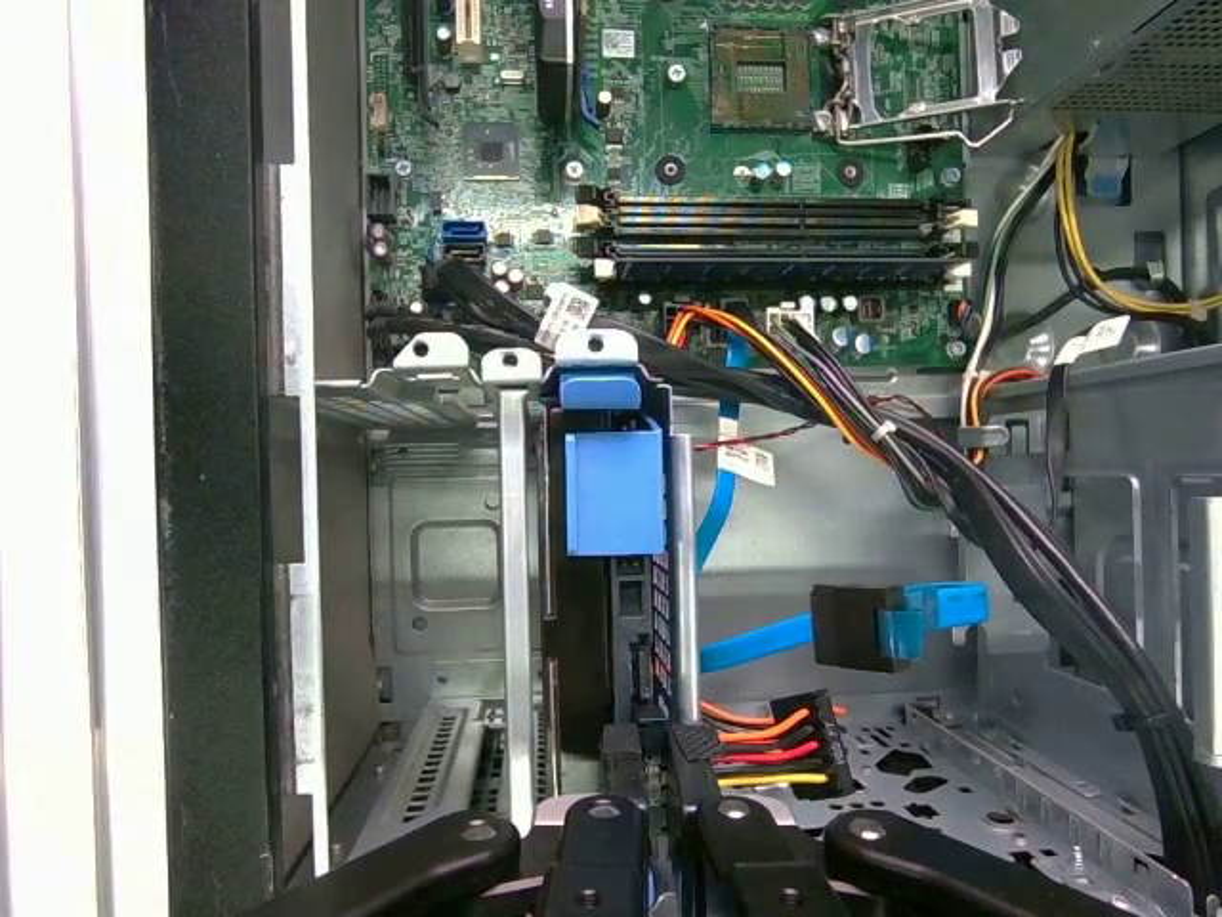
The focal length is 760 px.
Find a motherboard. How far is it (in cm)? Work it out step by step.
Location: (631, 151)
Endpoints: (367, 185), (961, 185)
Size in the image = 961 − 367 = 594 px
Real size ≈ 24.3 cm
Depth = focal length × real size ÷ size in the image = 760 × 24.3 ÷ 594 = 31.1 cm
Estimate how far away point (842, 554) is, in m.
0.33
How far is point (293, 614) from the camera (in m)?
0.15
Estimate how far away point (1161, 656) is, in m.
0.22
